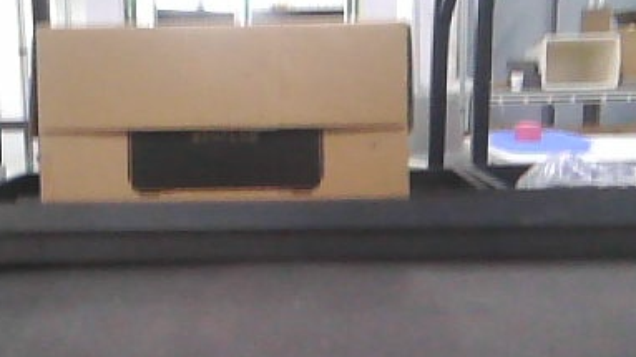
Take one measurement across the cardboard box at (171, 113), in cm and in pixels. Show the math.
Real span ~ 43.2 cm
Edges: (41, 115), (407, 110)
Apparent span = sqrt((407 - 41)**2 + (115 - 110)**2) = 366 px
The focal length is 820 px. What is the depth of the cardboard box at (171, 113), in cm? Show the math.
Depth = focal length * real span / apparent span = 820 * 43.2 / 366 = 96.8 cm
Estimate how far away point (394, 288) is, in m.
0.87
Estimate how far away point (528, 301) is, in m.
0.82
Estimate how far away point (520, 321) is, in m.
0.76
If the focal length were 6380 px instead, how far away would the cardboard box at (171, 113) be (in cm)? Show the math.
Depth = focal length * real span / apparent span = 6380 * 43.2 / 366 = 753.0 cm
